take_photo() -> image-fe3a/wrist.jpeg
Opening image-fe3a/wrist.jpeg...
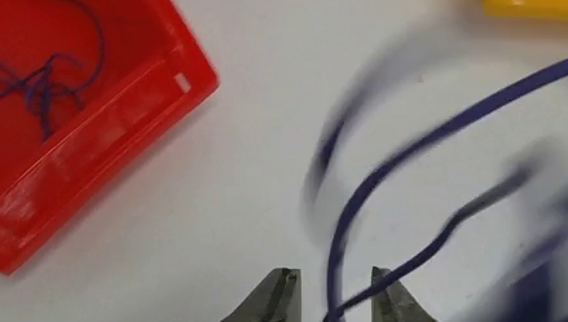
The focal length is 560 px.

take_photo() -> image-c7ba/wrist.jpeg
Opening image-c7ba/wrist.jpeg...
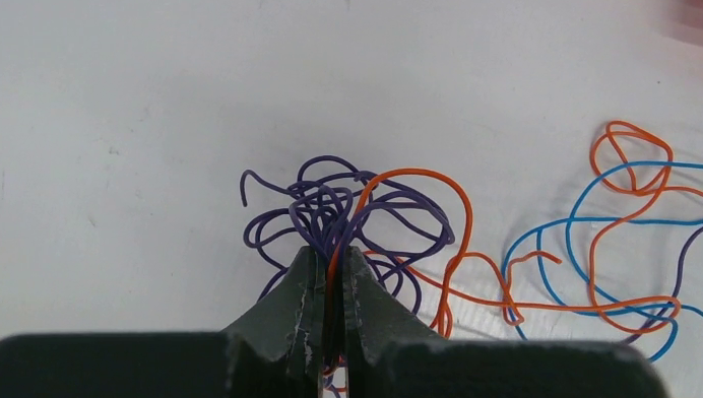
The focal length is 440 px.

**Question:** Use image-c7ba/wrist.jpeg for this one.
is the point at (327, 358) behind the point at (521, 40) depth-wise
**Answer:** No.

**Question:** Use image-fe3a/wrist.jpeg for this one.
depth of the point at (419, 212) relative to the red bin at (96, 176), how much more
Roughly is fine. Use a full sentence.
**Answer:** With the red bin at (96, 176) set to zero depth, the point at (419, 212) sits at 0.04 meters.

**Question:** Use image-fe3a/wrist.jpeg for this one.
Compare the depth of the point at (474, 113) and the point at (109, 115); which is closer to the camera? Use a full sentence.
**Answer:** Depth-wise, of the point at (474, 113) and the point at (109, 115), the nearer is the point at (109, 115).

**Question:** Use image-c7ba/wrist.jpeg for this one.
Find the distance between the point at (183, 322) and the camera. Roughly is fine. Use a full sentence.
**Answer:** The image puts the point at (183, 322) at a depth of 0.23 meters.

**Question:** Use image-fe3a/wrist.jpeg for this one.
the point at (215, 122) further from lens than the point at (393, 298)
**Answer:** Yes.

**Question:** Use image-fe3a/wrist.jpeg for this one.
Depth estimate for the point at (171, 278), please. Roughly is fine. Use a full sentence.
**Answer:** The range from the camera to the point at (171, 278) is 0.25 meters.

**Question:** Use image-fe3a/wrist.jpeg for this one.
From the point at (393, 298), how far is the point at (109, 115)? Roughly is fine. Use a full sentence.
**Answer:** The distance from the point at (393, 298) to the point at (109, 115) is 0.15 meters.

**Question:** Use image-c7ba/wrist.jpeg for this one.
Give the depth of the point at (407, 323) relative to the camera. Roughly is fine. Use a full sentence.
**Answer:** The point at (407, 323) sits 0.08 meters from the camera.

